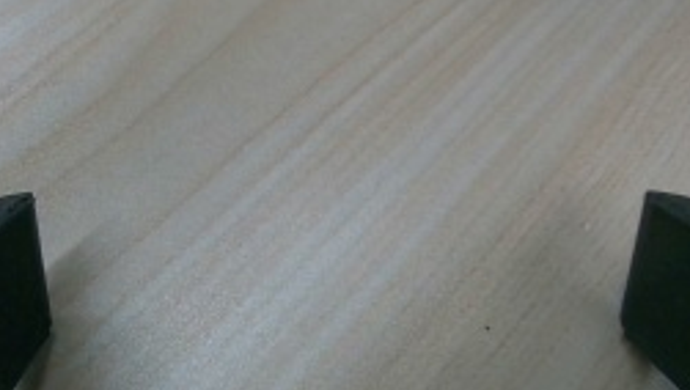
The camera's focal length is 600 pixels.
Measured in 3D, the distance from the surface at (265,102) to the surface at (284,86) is 0.2 inches.
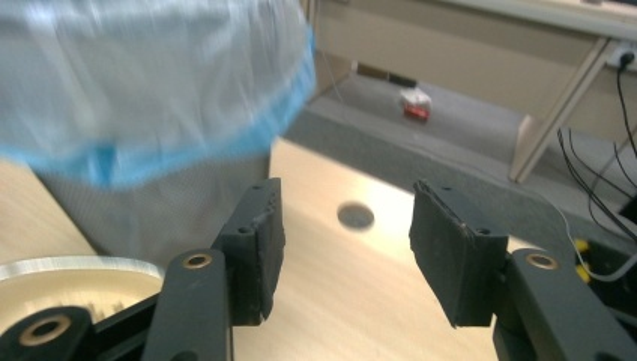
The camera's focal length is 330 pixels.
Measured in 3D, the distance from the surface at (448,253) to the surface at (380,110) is 76.0 inches.
